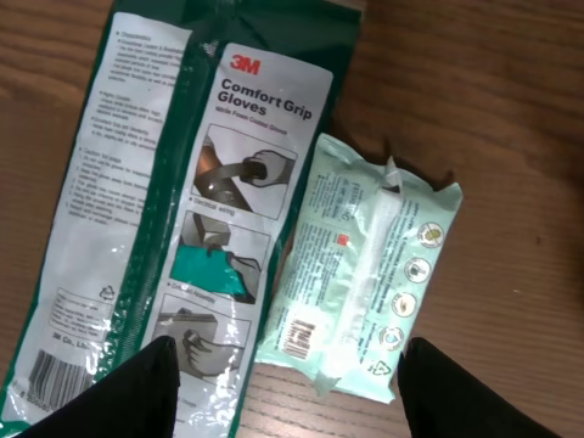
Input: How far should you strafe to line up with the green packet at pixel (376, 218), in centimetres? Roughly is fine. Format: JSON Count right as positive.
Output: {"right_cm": 5}
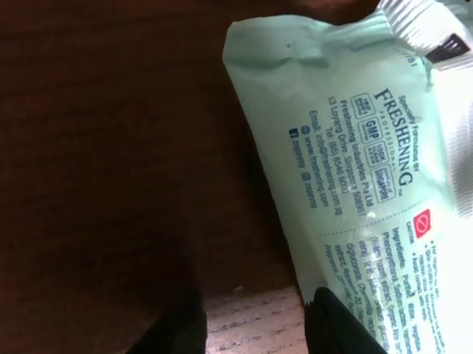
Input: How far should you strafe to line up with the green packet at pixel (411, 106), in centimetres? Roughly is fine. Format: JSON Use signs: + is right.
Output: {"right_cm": 4}
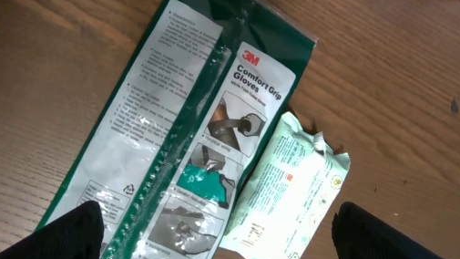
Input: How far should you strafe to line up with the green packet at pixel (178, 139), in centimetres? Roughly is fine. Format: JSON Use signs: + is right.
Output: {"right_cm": -3}
